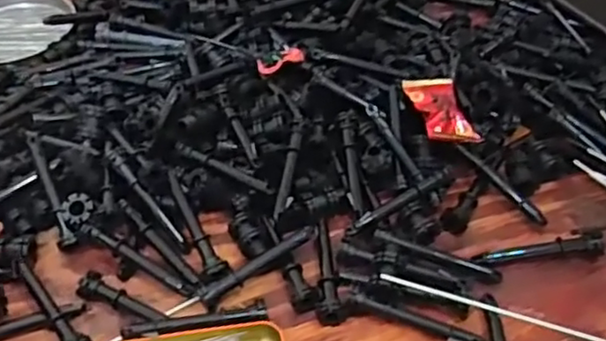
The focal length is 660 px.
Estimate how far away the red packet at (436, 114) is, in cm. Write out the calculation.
Endpoints: (402, 81), (481, 141)
True size ~ 8.0 cm
Size in the image = sqrt((481 - 402)**2 + (141 - 81)**2) = 99 px
Distance from the camera = focal length * true size / size in the image = 660 * 8.0 / 99 = 53.3 cm
